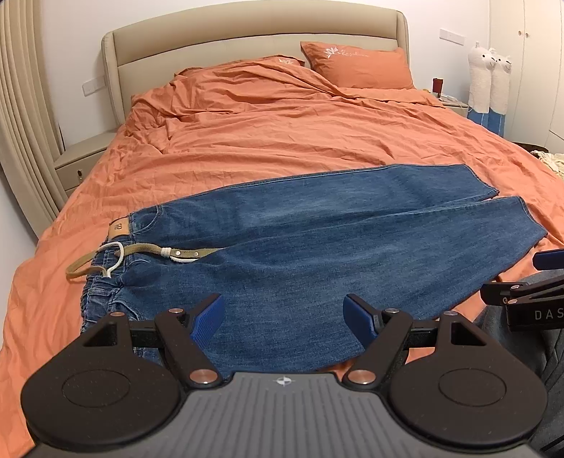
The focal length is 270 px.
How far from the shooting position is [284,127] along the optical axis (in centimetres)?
85.8

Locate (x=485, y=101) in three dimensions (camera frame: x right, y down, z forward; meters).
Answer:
(1.542, -0.984, 1.422)

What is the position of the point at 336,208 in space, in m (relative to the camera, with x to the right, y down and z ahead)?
(0.106, -0.041, 0.516)

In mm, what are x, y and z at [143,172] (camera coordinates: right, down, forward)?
(-382, -157, 659)

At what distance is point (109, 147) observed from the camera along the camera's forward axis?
1013 mm

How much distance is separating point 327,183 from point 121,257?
43.8 centimetres

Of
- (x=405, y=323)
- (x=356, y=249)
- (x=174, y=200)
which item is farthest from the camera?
(x=174, y=200)

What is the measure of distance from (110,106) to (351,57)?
148.2 cm

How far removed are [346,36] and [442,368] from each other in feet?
5.981

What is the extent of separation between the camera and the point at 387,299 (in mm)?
351

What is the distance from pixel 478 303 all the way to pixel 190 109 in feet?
3.896

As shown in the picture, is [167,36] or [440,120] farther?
[167,36]

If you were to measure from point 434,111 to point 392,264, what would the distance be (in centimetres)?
102.8

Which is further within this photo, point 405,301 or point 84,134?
point 84,134

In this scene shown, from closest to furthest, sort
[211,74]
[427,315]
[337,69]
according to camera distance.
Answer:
[427,315], [211,74], [337,69]

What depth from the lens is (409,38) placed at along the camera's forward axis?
4.643ft

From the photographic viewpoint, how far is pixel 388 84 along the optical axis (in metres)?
1.267

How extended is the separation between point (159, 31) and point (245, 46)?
0.516m

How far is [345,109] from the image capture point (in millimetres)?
984

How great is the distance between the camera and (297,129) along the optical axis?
83.8cm

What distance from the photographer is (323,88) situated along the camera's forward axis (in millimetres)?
1146

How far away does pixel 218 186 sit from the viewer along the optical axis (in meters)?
0.591

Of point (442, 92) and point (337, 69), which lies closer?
point (337, 69)
